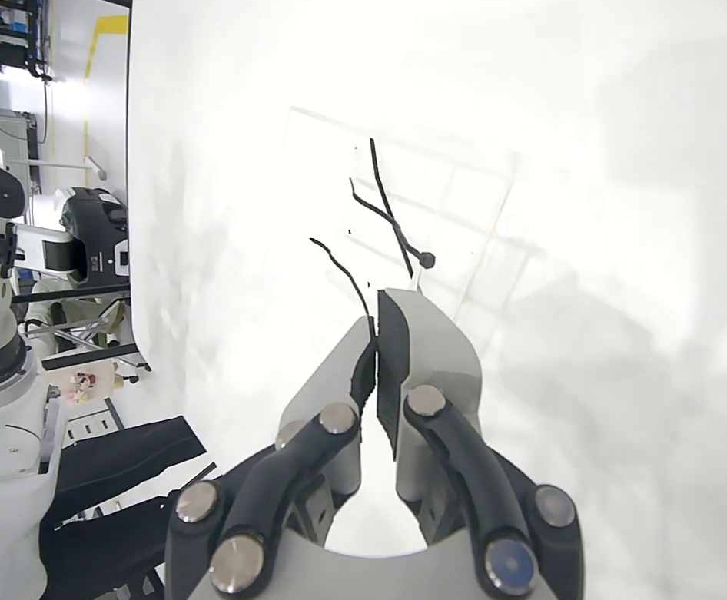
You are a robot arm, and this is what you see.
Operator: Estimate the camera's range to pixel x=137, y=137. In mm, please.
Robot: 404 millimetres.
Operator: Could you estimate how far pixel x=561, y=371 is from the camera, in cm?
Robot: 13.7 centimetres.
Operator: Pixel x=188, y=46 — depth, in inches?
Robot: 11.8 inches.
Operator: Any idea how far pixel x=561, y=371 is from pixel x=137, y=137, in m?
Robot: 0.462 metres.
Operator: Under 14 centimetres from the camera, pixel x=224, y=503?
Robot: Yes.
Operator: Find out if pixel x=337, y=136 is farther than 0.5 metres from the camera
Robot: No.
